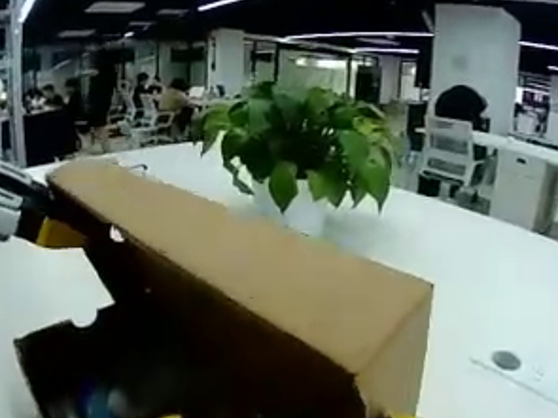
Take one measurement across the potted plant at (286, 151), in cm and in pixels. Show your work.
Real size ~ 35.2 cm
Opposite edges: (198, 122), (388, 186)
Size in the image = sqrt((388 - 198)**2 + (186 - 122)**2) = 200 px
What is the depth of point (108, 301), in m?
0.53
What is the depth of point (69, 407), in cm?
30.2
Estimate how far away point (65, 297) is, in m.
0.53
